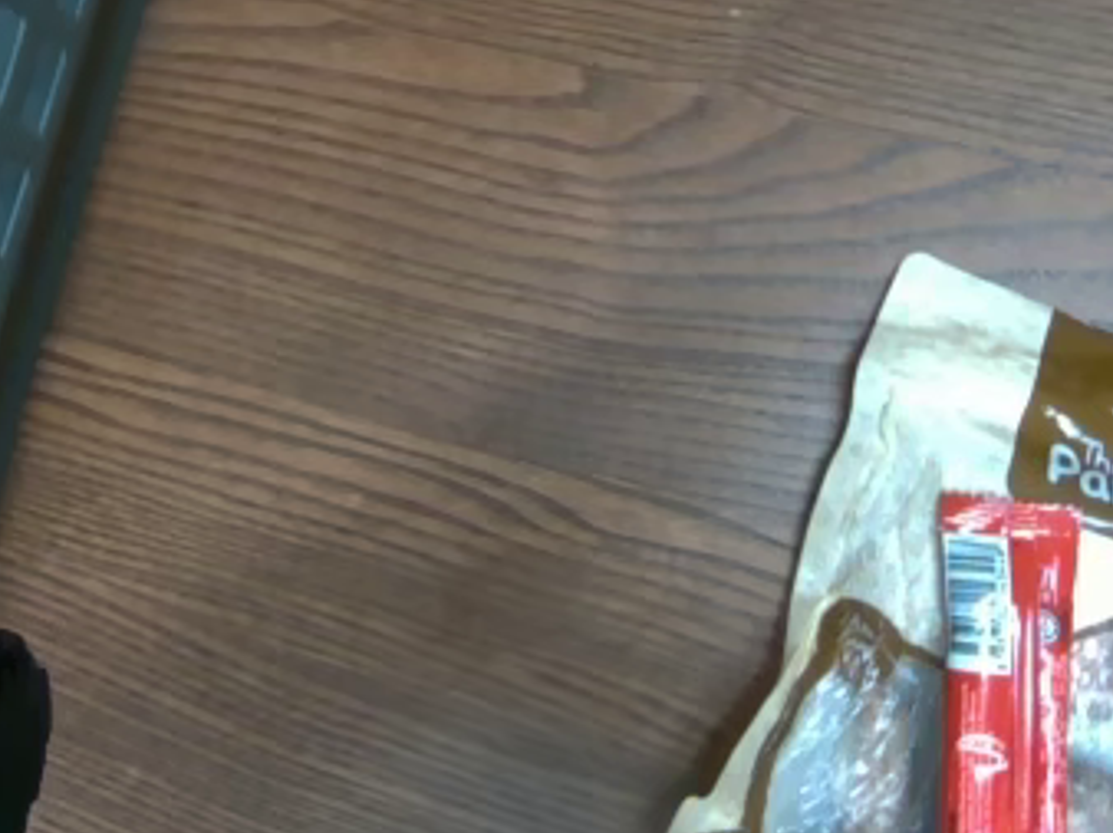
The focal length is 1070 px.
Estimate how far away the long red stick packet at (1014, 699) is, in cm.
25.4
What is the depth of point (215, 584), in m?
0.323
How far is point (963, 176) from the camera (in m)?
0.315
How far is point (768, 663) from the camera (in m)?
0.297
